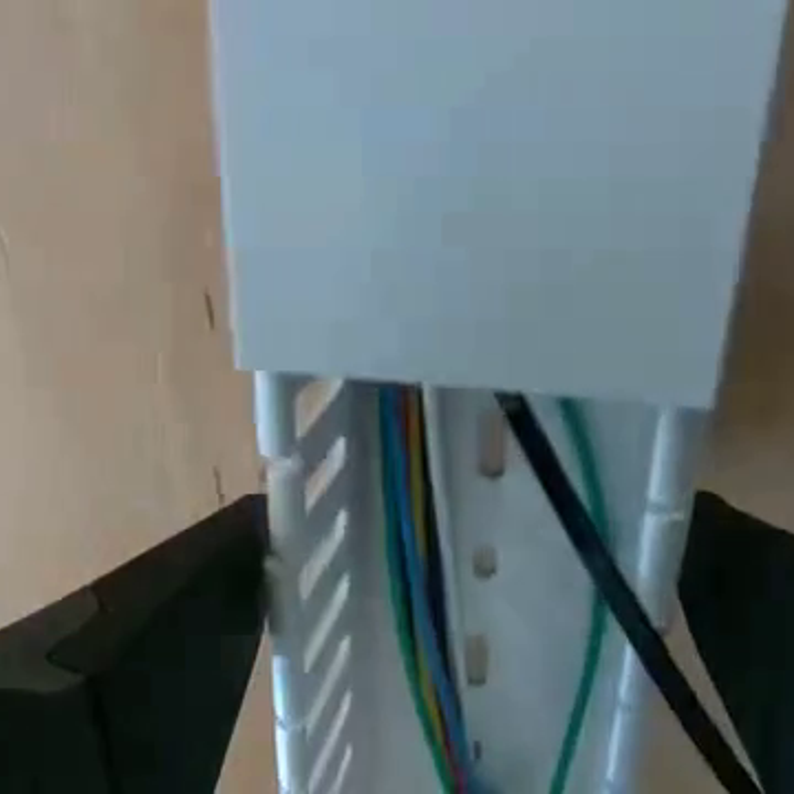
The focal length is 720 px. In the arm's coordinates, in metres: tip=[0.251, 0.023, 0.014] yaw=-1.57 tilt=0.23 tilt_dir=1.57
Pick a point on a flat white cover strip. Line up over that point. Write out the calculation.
Flat white cover strip: at (497, 179)
Where the gripper would land: (488, 463)
Offset right in the picture ≈ 0.005 m
Offset up in the picture ≈ 0.052 m
Picture right, in the arm's axes = (cos(yaw), sin(yaw)) = (cos(-1.57), sin(-1.57)) = (0.001, -1.000)
Picture up, in the arm's axes = (-sin(yaw), cos(yaw)) = (1.000, 0.001)
Move = offset right × picture right + offset up × picture up = 0.005 × (0.001, -1.000) + 0.052 × (1.000, 0.001) = (0.052, -0.005) m
New position = tip + move = (0.251, 0.023) + (0.052, -0.005) = (0.303, 0.018) m
Length of the move = √(0.052² + (-0.005)²) = 0.052 m
Lined up to begin with (within 0.02 m)? 0.052 ≥ 0.02, so no
